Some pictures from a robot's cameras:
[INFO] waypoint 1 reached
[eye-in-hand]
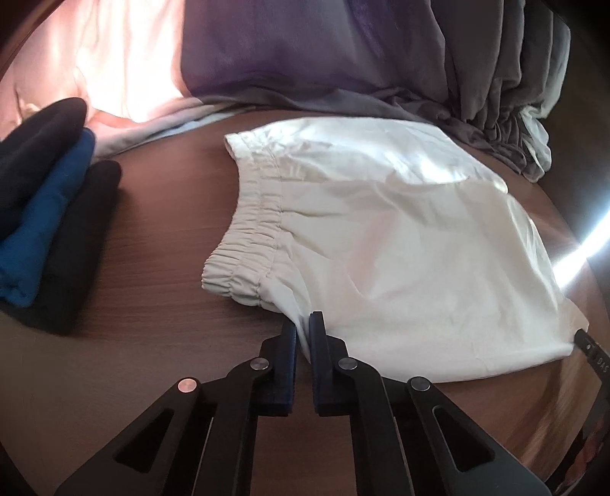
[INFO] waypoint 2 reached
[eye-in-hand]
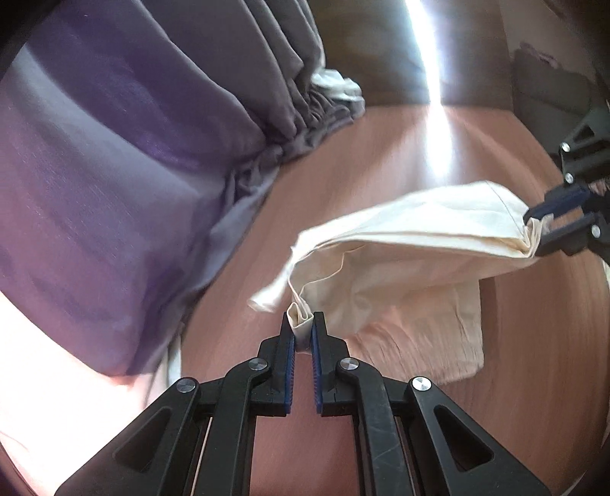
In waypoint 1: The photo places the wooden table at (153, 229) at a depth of 175mm.
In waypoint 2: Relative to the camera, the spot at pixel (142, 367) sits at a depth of 233mm.
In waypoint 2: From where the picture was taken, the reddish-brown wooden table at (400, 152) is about 359mm away.
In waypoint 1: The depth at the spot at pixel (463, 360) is 114mm.
